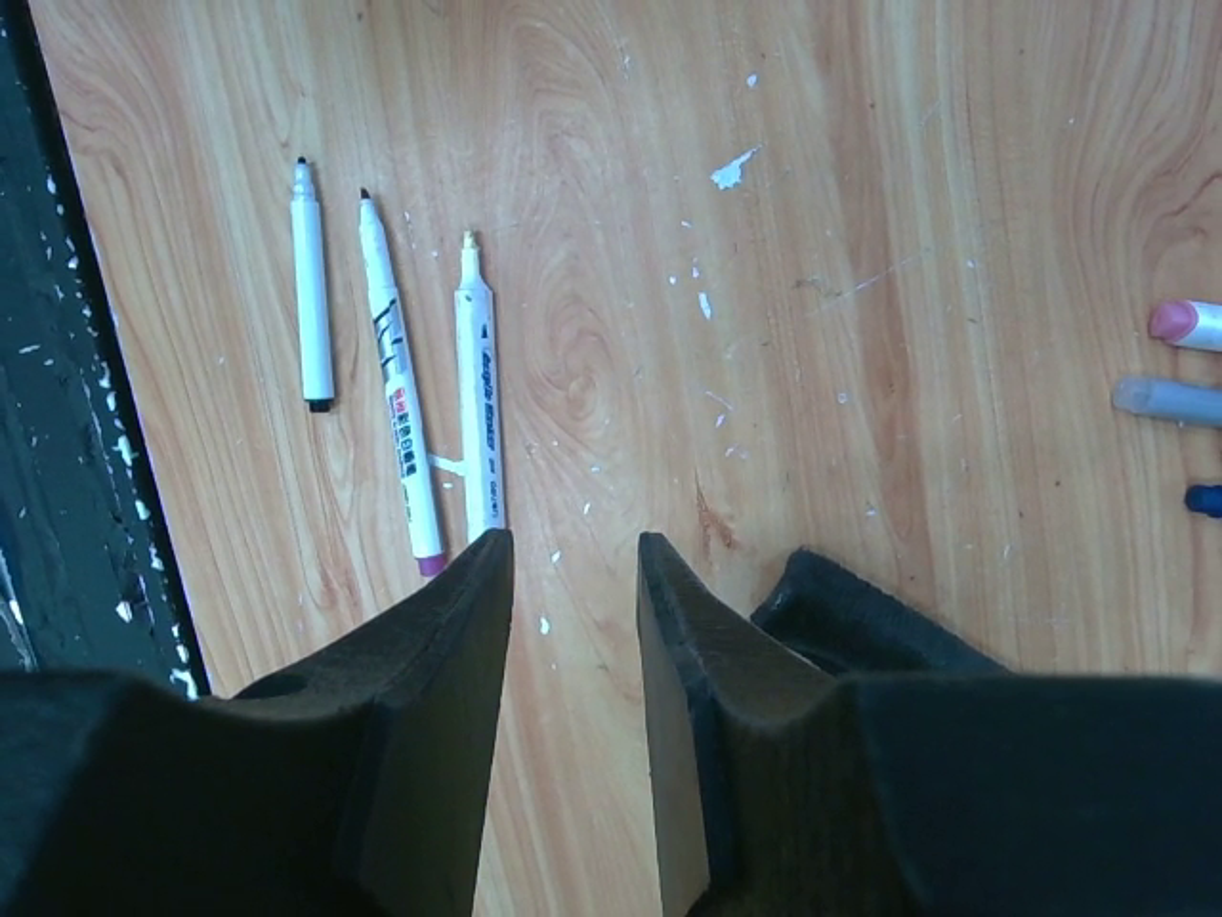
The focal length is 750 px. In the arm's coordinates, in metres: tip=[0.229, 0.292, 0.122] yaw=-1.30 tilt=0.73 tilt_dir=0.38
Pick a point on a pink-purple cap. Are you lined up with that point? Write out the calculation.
Pink-purple cap: at (1173, 319)
Going straight down, the gripper lands at: (616, 466)
Gap right in the picture ≈ 0.167 m
Gap up in the picture ≈ 0.050 m
Picture right, in the arm's axes = (cos(yaw), sin(yaw)) = (cos(-1.30), sin(-1.30)) = (0.267, -0.964)
Picture up, in the arm's axes = (-sin(yaw), cos(yaw)) = (0.964, 0.267)
Move = gap right × picture right + gap up × picture up = 0.167 × (0.267, -0.964) + 0.050 × (0.964, 0.267) = (0.093, -0.148) m
Goal = tip + move = (0.229, 0.292) + (0.093, -0.148) = (0.322, 0.144) m
Distance to move = √(0.093² + (-0.148)²) = 0.175 m
Lined up (within 0.02 m)? 0.175 ≥ 0.02, so no
